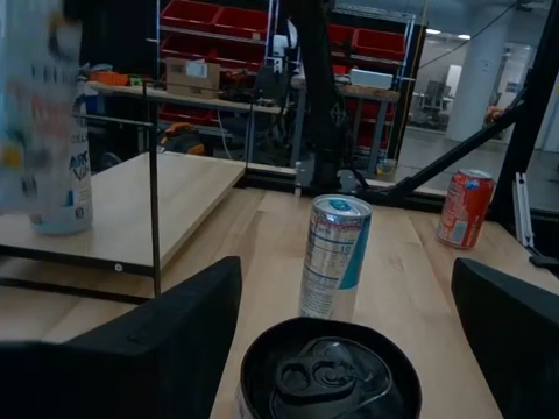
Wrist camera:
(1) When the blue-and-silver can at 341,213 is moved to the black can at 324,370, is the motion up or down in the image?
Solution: down
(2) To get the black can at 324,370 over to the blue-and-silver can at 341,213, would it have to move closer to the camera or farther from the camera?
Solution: farther
